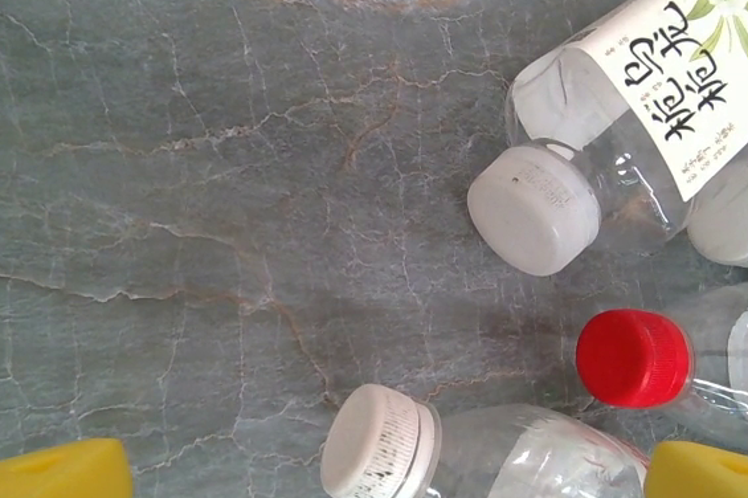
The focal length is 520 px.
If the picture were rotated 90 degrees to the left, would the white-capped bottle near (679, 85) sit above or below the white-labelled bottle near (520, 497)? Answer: above
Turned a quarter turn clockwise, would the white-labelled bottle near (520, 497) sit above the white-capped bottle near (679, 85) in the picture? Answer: yes
